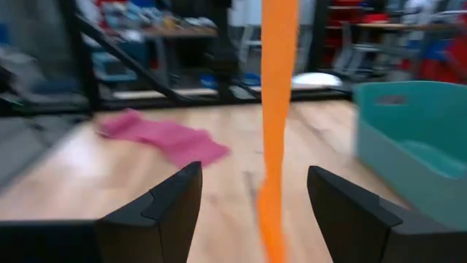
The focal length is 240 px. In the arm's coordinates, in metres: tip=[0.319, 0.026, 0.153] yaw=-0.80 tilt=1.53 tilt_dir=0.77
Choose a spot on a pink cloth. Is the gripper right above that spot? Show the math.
Pink cloth: pixel (185, 143)
Where the gripper would land: below the image
Error right in the image ≈ -0.113 m
Error up in the image ≈ 0.312 m
Image right, in the arm's axes = (cos(yaw), sin(yaw)) = (cos(-0.80), sin(-0.80)) = (0.697, -0.717)
Image up, in the arm's axes = (-sin(yaw), cos(yaw)) = (0.717, 0.697)
Move = error right · image right + error up · image up = -0.113 · (0.697, -0.717) + 0.312 · (0.717, 0.697) = (0.145, 0.298) m
New position = tip + move = (0.319, 0.026) + (0.145, 0.298) = (0.464, 0.324) m
Length of the move = √(0.145² + 0.298²) = 0.331 m
Lined up (within 0.02 m)? 0.331 ≥ 0.02, so no
